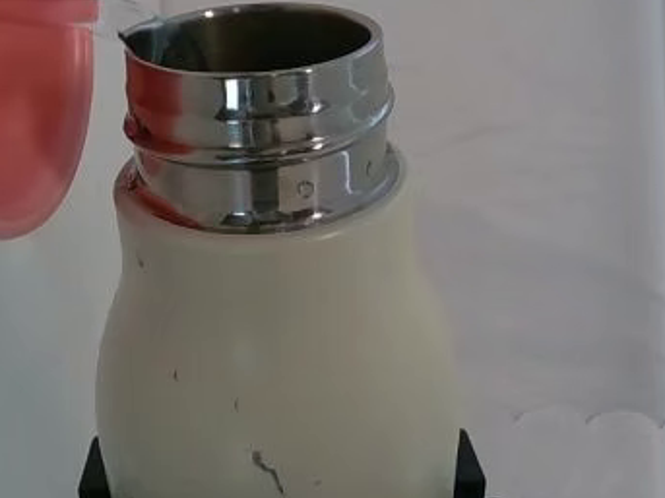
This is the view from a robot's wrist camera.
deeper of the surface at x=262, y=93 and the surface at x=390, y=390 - The surface at x=390, y=390
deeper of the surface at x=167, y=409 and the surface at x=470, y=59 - The surface at x=470, y=59
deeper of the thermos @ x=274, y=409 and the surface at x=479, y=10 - The surface at x=479, y=10
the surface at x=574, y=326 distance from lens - 44.3 centimeters
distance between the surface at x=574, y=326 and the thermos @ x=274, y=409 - 35.3 centimeters
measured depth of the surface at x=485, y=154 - 44.7 centimeters
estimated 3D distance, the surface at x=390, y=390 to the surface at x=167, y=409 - 3.6 centimeters
